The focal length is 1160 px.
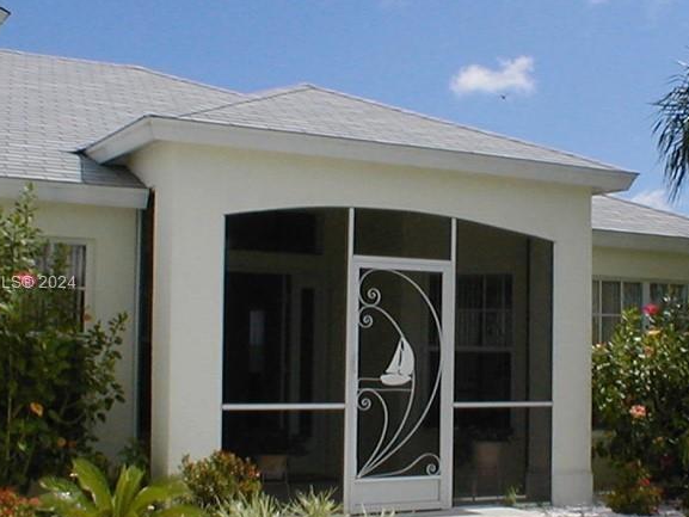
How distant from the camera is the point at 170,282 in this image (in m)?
11.2

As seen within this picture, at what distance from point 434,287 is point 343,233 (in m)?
3.79

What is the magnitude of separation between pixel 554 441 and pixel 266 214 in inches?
216

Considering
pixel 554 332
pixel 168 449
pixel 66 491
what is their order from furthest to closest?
pixel 554 332
pixel 168 449
pixel 66 491

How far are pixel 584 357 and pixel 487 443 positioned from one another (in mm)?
1687

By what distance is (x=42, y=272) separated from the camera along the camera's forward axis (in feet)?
39.0

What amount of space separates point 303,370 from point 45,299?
5801 mm

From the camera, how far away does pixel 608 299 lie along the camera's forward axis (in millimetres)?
15671

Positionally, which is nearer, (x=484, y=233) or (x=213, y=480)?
(x=213, y=480)

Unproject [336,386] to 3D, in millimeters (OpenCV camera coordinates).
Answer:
(-113, 1788, 16278)

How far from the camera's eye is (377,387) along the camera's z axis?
41.2 feet

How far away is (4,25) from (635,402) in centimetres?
914

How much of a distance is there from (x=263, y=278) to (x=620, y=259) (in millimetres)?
5020

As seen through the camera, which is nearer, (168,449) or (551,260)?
(168,449)

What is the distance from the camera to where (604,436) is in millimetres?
14513

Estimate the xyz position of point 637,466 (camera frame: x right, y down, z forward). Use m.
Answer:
(3.31, 2.35, 12.90)

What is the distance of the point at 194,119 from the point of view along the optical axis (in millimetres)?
11193

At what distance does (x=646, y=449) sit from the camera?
13381mm

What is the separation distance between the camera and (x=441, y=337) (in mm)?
12690

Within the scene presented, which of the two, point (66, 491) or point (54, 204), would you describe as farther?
point (54, 204)

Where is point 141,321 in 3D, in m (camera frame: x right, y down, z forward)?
(-2.10, 0.66, 12.28)

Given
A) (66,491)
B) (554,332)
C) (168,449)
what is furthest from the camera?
(554,332)

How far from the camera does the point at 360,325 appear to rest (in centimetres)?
1230
